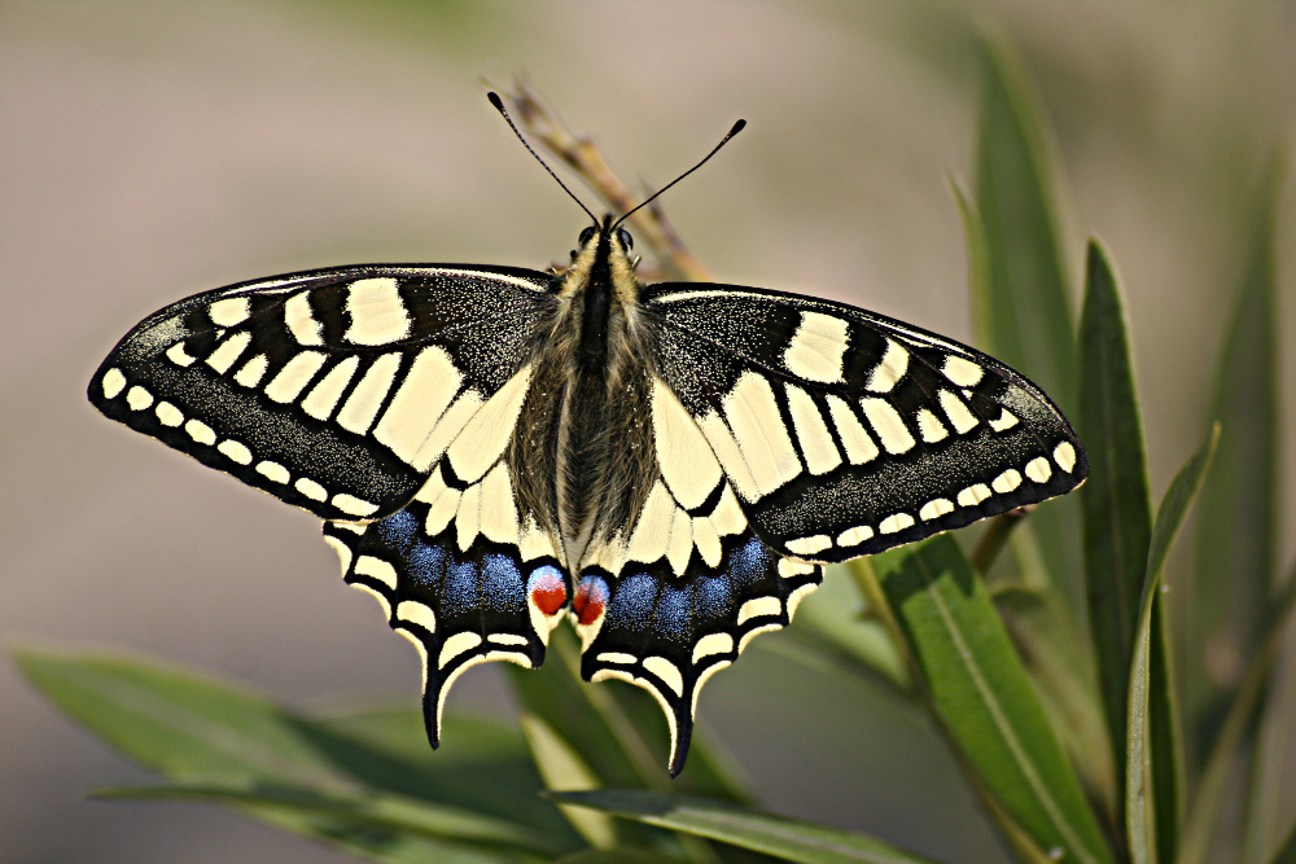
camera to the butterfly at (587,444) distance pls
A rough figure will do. ~11 cm
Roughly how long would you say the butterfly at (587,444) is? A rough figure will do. ~7 cm
